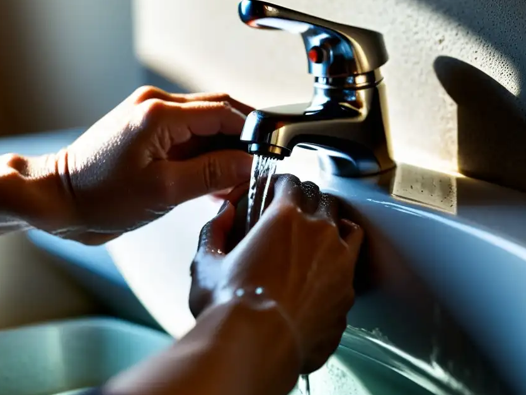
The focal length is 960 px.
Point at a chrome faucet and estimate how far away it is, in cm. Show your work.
Pixel: (332, 98)
Endpoints: (295, 11), (353, 175)
Span in pixels = sqrt((353 - 295)^2 + (175 - 11)^2) = 174 px
Real span: about 11.4 cm
Distance = focal length * real span / span in pixels = 960 * 11.4 / 174 = 62.9 cm
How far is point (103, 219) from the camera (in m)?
0.722
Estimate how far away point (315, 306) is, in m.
0.553
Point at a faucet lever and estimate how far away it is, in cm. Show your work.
Pixel: (322, 40)
Endpoints: (238, 5), (382, 64)
Span in pixels = sqrt((382 - 238)^2 + (64 - 5)^2) = 156 px
Real span: about 10.1 cm
Distance = focal length * real span / span in pixels = 960 * 10.1 / 156 = 62.2 cm
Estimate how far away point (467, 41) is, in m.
0.651
